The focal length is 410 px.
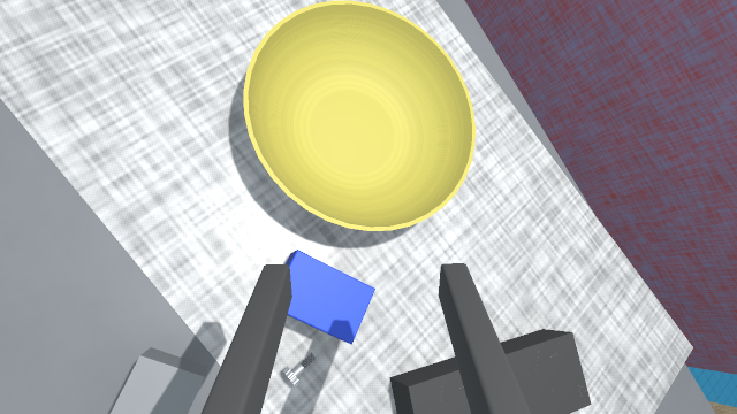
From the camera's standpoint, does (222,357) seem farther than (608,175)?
No

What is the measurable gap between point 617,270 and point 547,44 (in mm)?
374

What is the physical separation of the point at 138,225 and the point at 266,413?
15.1cm

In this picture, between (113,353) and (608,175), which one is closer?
(113,353)

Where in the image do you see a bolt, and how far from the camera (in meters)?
(298, 369), 0.278 meters

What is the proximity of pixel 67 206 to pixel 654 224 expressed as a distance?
71.8 cm

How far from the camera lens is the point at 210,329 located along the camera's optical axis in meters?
0.27

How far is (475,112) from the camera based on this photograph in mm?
382

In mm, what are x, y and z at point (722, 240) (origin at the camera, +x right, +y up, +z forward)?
(474, -46, 554)

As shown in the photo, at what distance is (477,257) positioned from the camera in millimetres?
352

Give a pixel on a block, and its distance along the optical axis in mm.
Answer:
(327, 297), 273 mm

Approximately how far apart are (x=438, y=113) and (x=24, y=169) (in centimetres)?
29.0

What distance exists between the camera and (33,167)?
260 mm

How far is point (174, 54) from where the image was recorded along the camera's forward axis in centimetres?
30.1

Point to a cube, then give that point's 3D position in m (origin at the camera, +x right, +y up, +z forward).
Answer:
(160,385), at (-0.115, -0.099, 0.228)

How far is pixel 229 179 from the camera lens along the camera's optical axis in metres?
0.30

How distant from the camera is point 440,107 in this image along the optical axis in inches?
13.44

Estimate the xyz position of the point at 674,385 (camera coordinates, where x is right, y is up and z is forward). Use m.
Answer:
(0.294, -0.172, 0.398)

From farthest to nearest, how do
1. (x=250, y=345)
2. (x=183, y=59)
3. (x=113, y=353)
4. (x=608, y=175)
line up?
(x=608, y=175)
(x=183, y=59)
(x=113, y=353)
(x=250, y=345)

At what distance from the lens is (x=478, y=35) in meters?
0.40

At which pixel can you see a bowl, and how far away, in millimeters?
(359, 115), 337 millimeters
